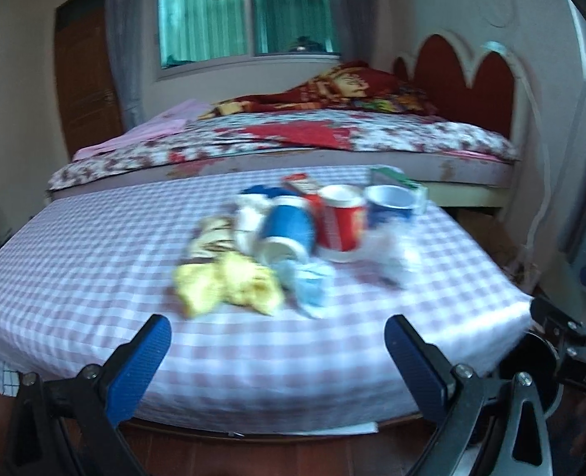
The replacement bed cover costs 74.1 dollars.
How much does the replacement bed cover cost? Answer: The replacement bed cover costs 74.1 dollars.
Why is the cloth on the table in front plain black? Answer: It isn't plain black; it has a pale checked pattern.
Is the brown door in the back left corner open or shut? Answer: It looks shut.
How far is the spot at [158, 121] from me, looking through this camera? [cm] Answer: ~137.3 cm
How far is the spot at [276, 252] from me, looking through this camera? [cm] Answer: ~28.2 cm
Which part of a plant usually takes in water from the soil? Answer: The roots
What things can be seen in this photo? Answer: There is a covered table with a pile of crumpled items and cylindrical containers, a bed with bedding, a curtained window, a door and parts of a gripper.
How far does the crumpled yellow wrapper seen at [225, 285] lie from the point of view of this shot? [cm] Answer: ~24.4 cm
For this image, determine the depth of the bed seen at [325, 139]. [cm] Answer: ~69.1 cm
